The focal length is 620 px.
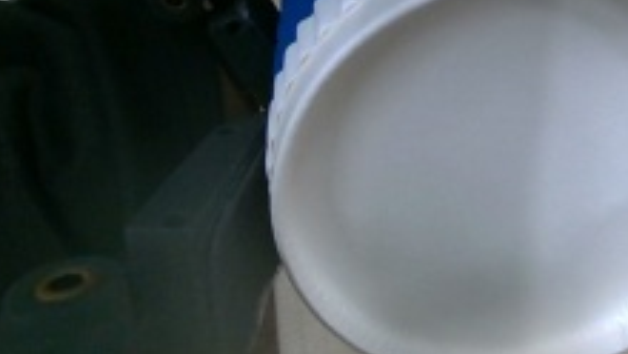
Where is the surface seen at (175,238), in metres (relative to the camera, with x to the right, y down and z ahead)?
(-0.013, 0.006, 0.066)

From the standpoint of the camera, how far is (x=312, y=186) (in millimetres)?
72

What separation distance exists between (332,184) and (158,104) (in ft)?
0.66

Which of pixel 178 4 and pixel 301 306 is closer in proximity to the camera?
pixel 178 4

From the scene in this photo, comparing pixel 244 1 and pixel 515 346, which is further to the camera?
pixel 244 1

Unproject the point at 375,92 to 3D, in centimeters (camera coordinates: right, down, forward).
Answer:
(0.7, -0.9, 6.6)

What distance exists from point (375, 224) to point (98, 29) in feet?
0.77

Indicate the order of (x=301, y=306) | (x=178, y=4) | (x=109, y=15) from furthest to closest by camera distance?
(x=109, y=15)
(x=301, y=306)
(x=178, y=4)

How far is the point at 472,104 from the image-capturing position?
0.218 ft

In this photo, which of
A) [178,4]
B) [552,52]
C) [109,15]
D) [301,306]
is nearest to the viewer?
[552,52]

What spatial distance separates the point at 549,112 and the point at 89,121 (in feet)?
0.73

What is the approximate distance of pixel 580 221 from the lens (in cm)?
7.3

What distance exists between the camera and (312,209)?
0.07 meters

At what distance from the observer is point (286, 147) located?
0.219 ft

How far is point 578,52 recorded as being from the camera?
6.2 centimetres

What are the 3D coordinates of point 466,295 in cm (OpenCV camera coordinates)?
(1.9, 1.5, 7.8)

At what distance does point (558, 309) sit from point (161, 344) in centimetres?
4.8

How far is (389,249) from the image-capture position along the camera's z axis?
0.250 feet

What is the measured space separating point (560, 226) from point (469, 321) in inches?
0.68

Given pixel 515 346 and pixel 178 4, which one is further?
pixel 178 4

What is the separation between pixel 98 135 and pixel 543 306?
21.2 centimetres

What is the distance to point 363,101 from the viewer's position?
0.07 metres

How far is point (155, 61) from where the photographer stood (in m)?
0.27
